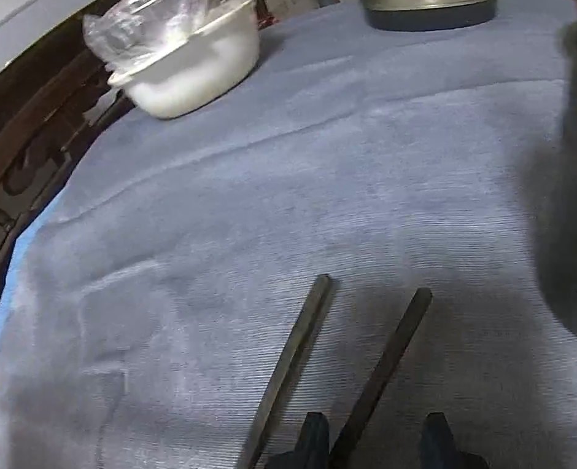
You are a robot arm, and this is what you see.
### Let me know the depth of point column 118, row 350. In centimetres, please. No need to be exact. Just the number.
20

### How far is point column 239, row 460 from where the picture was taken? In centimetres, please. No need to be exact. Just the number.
13

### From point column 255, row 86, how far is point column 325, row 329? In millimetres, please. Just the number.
290

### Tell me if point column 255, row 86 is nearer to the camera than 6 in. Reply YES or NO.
NO

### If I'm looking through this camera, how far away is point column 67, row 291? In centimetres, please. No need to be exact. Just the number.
28

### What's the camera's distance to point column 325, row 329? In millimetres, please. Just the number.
155

